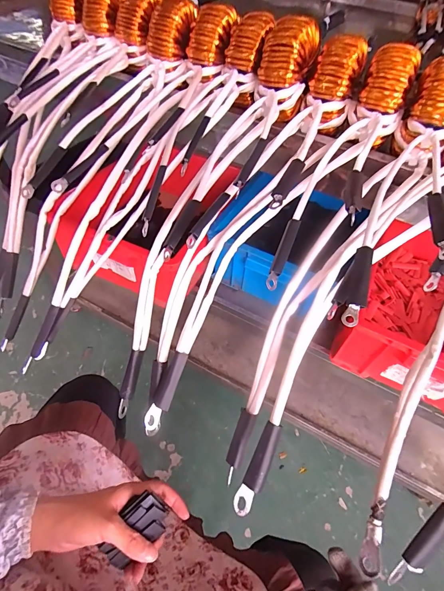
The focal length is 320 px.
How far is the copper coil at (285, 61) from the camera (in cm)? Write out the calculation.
Opposite edges: (313, 19), (277, 120)
Physical span ~ 11.8 cm
Span in pixels = sqrt((313 - 277)**2 + (120 - 19)**2) = 107 px
Depth = focal length * physical span / span in pixels = 320 * 11.8 / 107 = 35.3 cm
